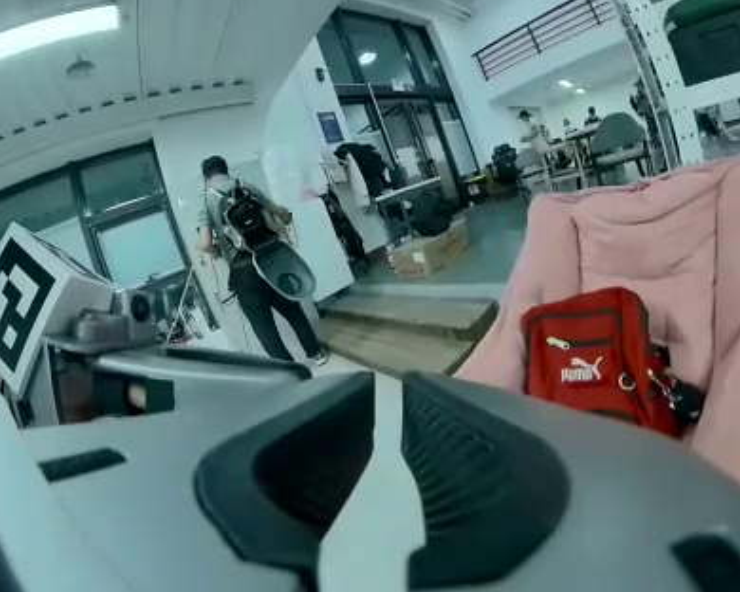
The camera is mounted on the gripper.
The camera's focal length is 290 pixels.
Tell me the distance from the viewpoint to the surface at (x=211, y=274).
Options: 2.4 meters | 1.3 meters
2.4 meters
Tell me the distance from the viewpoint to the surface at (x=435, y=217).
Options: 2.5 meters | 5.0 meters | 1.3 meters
2.5 meters
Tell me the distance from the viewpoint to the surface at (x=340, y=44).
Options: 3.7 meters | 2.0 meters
3.7 meters
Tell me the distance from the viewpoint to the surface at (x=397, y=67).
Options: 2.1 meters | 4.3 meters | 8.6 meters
4.3 meters
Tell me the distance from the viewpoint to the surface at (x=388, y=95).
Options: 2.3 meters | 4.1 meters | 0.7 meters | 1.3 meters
4.1 meters
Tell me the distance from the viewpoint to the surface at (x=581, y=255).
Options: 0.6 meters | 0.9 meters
0.6 meters
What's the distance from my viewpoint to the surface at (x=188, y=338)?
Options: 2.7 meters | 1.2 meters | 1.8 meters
2.7 meters
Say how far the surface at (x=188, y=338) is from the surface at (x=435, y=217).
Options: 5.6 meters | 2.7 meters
2.7 meters
